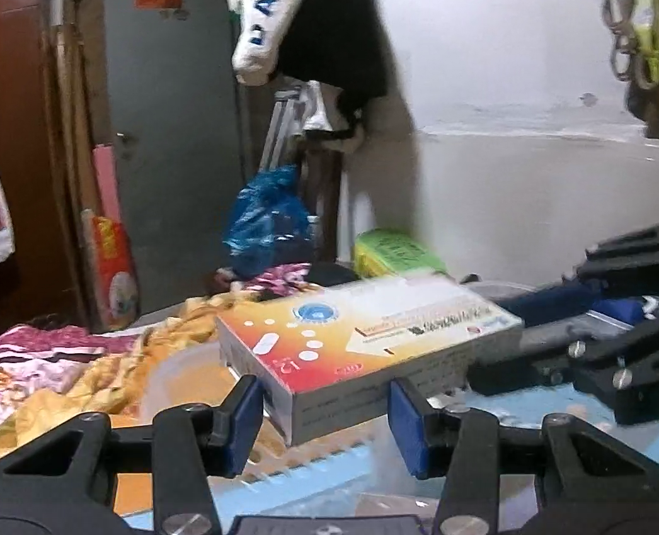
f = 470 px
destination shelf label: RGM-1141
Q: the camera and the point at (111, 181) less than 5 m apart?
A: Yep
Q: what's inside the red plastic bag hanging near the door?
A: the bag near the door is actually blue, and it's hard to tell what's in it.
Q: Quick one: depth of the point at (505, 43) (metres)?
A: 0.92 m
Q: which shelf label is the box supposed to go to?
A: shelf RGM-1141
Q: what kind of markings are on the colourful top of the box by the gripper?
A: it has white pill-like ovals and dots over a red-to-orange fade, plus a round blue emblem.
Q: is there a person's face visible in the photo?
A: no, there's no face in view.
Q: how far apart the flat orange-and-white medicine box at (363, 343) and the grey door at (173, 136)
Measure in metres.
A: 2.50 m
